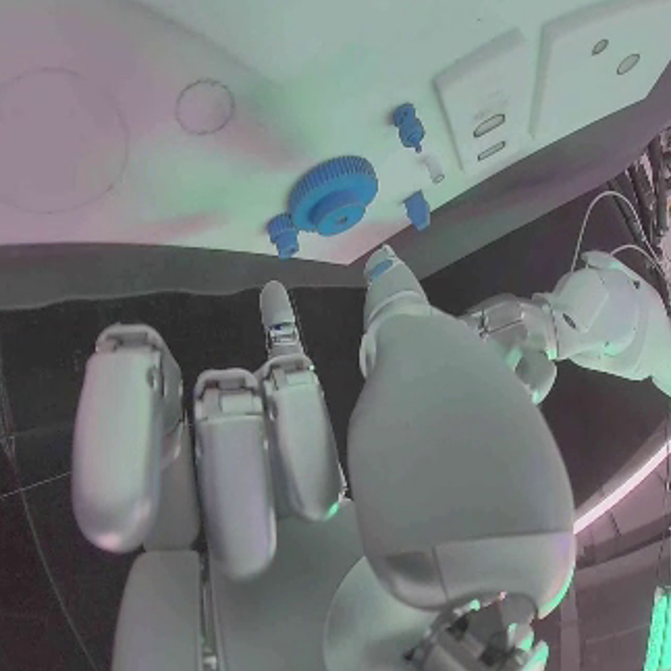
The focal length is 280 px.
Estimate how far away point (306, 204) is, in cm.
15.5
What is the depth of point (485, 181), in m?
0.25
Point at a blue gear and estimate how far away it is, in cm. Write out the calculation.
Position in the image: (333, 196)
Edges: (300, 229), (366, 163)
Span in pixels = √((366 - 300)² + (229 - 163)²) = 93 px
Real span ≈ 5.3 cm
Depth = focal length × real span / span in pixels = 280 × 5.3 / 93 = 16.0 cm
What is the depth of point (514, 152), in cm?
19.2
